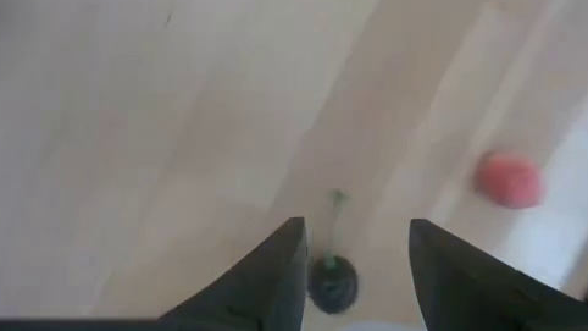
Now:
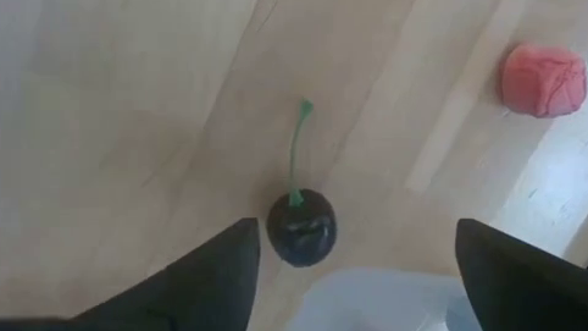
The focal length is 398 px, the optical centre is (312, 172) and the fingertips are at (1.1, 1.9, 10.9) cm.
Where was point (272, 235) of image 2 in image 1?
[312, 288]
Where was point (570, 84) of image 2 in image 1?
[529, 185]
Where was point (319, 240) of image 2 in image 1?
[345, 294]
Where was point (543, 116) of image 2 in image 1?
[511, 206]
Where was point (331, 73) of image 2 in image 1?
[357, 173]
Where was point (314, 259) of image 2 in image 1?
[341, 308]
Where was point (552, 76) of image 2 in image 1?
[515, 178]
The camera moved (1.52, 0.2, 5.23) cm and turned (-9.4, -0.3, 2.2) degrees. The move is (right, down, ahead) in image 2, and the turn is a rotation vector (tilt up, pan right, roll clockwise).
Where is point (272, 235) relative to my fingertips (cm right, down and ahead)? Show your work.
Same point in image 1: (312, 288)
Lens distortion: small
Without the rotation = (312, 288) rotated by (9.4, 0.3, -2.2) degrees = (317, 220)
Disparity in x = 317 − 272 = 45 px
Pixels from centre = 317 − 312 = 5 px
Depth = (focal length × move right − pixels from centre × move ahead) / disparity = (398 × 1.52 − 5 × 5.23) / 45 = (604.96 − 26.15) / 45 = 578.81 / 45 = 12.9 cm
Right of the camera = (x − centre x) × depth / focal length = (272 − 312) × 12.9 / 398 = -1.3 cm
Down from the camera = (y − centre y) × depth / focal length = (235 − 172) × 12.9 / 398 = 2.0 cm
From the fingertips = (right, down, depth) − fingertips = (-1.3, 2.0, 12.9) − (1.1, 1.9, 10.9) = (-2.4, 0.1, 2.0) cm
Would closing now pinch that exact spot? no
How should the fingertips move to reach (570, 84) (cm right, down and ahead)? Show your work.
Same point in image 1: (529, 185)
Lens distortion: small
Without the rotation = (529, 185) rotated by (9.4, 0.3, -2.2) degrees = (533, 111)
Disparity in x = 533 − 570 = -37 px
Pixels from centre = 533 − 312 = 221 px
Depth = (focal length × move right − pixels from centre × move ahead) / disparity = (398 × 1.52 − 221 × 5.23) / (-37) = (604.96 − 1155.83) / (-37) = -550.87 / (-37) = 14.9 cm
Right of the camera = (x − centre x) × depth / focal length = (570 − 312) × 14.9 / 398 = 9.7 cm
Down from the camera = (y − centre y) × depth / focal length = (84 − 172) × 14.9 / 398 = -3.3 cm
From the fingertips = (right, down, depth) − fingertips = (9.7, -3.3, 14.9) − (1.1, 1.9, 10.9) = (8.6, -5.2, 4.0) cm
Would closing now pinch that exact spot? no
